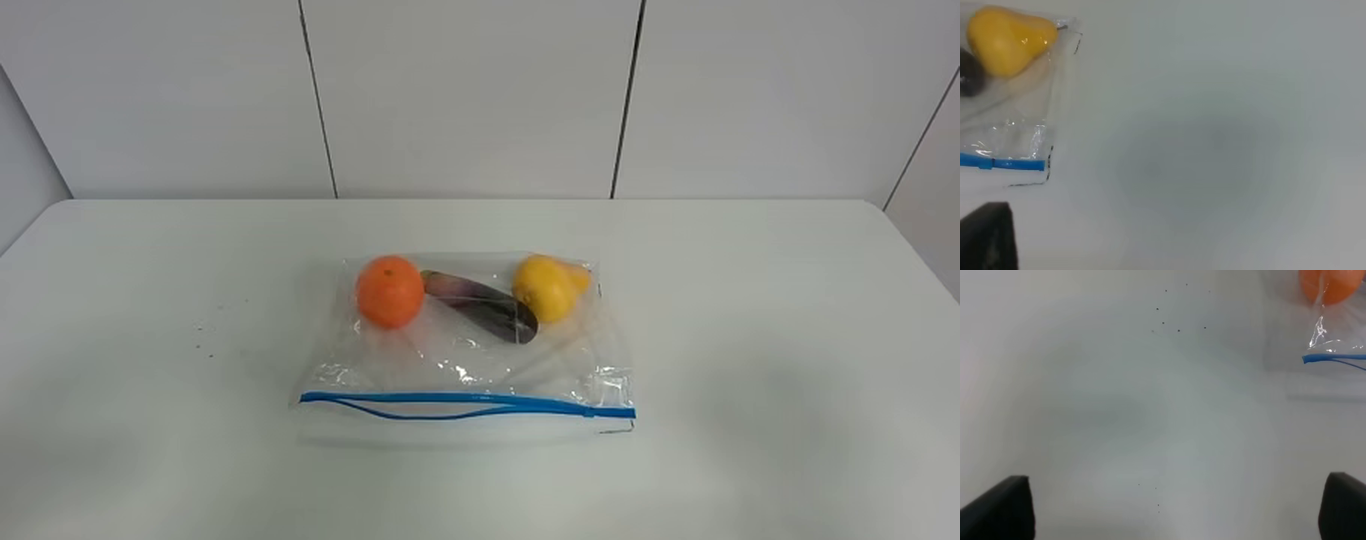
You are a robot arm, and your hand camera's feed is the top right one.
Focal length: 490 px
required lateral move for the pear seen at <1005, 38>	left
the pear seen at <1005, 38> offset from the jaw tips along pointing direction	0.356 m
